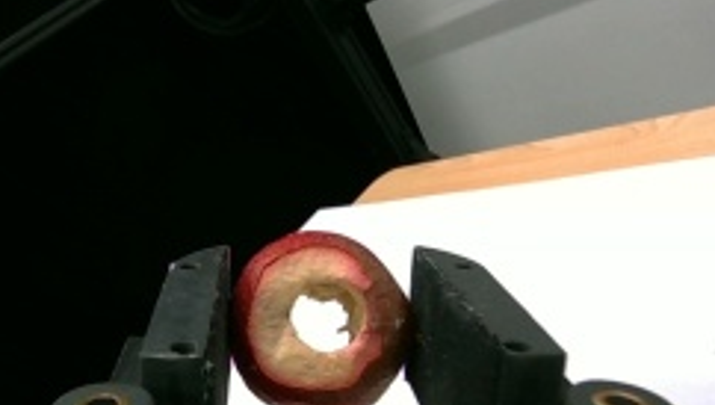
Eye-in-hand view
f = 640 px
The depth of the spot at (25, 36) is 1.19 meters.
From the camera's viewpoint, the closer of the spot at (45, 391) and the spot at (397, 146) is the spot at (45, 391).
The scene depth at the spot at (704, 25) is 1.48 meters.
A straight line from the spot at (397, 146) to the spot at (110, 193) would be 0.74 meters long.
When the spot at (707, 240) and the spot at (110, 193) are compared by distance to the camera, the closer is the spot at (707, 240).
